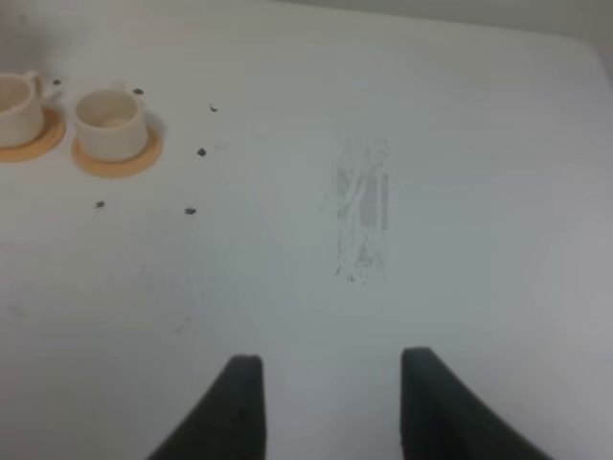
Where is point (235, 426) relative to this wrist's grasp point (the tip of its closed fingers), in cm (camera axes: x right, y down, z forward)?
(-1.4, 0.0, -3.2)

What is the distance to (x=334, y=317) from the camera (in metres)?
0.416

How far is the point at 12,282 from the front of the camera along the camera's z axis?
41.6cm

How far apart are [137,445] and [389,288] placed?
202 mm

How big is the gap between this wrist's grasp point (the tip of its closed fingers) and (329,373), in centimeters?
27.5

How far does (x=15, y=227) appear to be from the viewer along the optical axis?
0.448 metres

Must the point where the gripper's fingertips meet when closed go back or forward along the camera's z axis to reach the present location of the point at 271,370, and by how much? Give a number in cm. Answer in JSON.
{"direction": "forward", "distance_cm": 26.5}

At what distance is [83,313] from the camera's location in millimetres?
404

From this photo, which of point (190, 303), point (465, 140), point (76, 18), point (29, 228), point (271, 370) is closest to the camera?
point (271, 370)

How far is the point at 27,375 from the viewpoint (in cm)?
37.2

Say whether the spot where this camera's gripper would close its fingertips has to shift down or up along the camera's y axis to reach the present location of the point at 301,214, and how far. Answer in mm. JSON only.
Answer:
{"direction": "up", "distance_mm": 44}

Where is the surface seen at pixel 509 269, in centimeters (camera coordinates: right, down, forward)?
(15.6, 3.0, 45.8)

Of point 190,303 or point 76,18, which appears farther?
point 76,18

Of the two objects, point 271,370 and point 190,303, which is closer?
point 271,370

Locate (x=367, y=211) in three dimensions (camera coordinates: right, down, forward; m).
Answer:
(0.049, -0.016, 0.487)

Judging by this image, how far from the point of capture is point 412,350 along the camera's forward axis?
400 mm

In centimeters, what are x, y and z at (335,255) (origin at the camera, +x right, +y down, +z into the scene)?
(2.1, 1.9, 45.3)

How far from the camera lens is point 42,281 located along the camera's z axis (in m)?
0.419

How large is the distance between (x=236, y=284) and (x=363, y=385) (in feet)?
0.388

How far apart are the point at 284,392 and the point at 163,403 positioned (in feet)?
0.249

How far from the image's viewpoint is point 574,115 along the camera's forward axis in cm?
59.7

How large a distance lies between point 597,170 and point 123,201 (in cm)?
42.4

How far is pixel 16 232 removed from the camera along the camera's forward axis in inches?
17.52

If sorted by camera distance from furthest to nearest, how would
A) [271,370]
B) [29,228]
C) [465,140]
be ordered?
[465,140] > [29,228] > [271,370]

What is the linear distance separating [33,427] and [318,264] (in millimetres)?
216

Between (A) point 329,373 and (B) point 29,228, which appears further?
(B) point 29,228

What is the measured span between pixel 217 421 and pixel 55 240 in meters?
0.396
